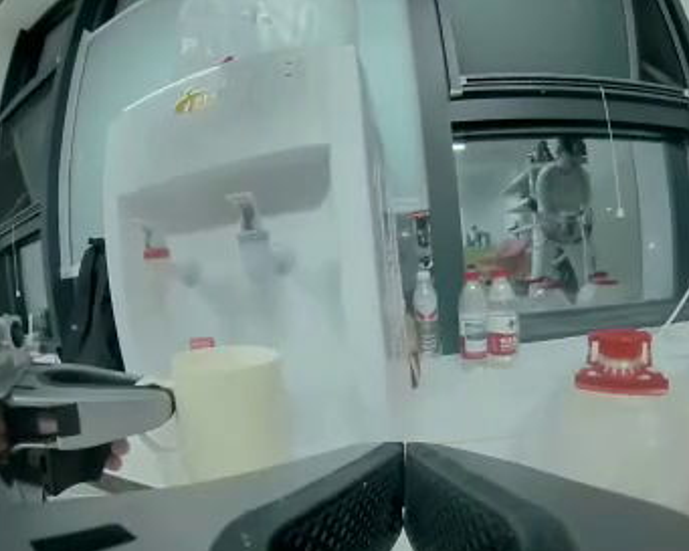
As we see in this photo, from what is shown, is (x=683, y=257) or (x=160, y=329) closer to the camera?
(x=160, y=329)

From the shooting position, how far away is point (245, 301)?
0.309 m

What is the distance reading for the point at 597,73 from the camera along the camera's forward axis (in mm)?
761

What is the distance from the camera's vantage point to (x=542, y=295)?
988 millimetres

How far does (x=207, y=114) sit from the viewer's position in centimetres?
27.5

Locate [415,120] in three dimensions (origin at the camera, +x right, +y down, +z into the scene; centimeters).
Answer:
(19.9, -47.2, 84.9)

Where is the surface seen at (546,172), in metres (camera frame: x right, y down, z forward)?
(0.719, -0.392, 0.931)

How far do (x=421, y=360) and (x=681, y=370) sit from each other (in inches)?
24.29

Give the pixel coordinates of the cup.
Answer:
[227, 410]

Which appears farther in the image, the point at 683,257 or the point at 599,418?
the point at 683,257

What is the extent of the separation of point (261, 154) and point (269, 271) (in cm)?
10.9

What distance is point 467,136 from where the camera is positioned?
0.865 metres

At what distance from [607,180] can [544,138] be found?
13.41 inches

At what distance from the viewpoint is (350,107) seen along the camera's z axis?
0.803 ft

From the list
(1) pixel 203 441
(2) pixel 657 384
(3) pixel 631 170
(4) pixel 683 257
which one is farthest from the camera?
(3) pixel 631 170

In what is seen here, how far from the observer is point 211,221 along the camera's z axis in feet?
1.028

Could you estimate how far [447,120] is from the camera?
29.63 inches

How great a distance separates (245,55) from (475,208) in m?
0.888
